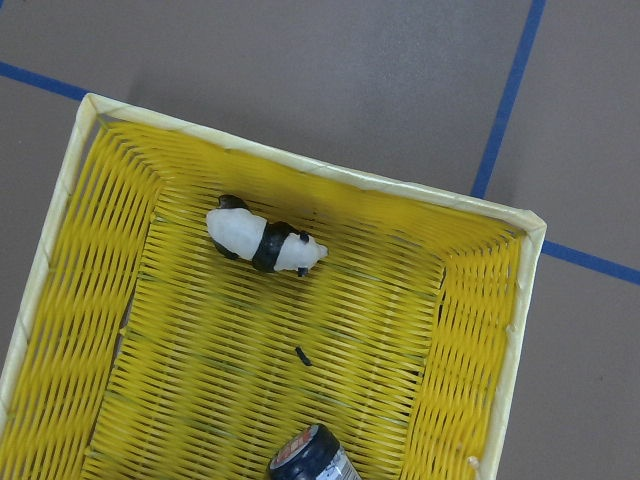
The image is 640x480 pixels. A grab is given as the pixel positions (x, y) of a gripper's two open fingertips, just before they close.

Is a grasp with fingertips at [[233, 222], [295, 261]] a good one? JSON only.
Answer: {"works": false, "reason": "too_narrow"}

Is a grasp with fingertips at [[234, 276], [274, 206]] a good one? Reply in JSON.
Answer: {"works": true}

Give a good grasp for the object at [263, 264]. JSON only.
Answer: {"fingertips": [[245, 273], [283, 209]]}

